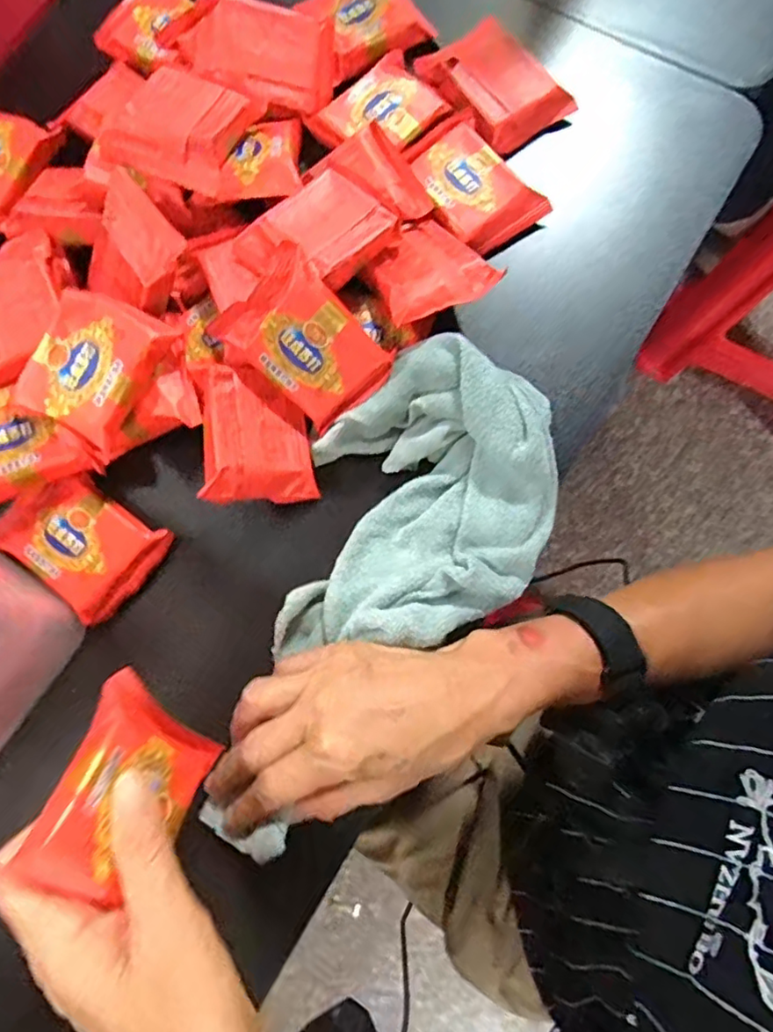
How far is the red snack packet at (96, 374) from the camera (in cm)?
32.5
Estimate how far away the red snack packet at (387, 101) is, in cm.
39.2
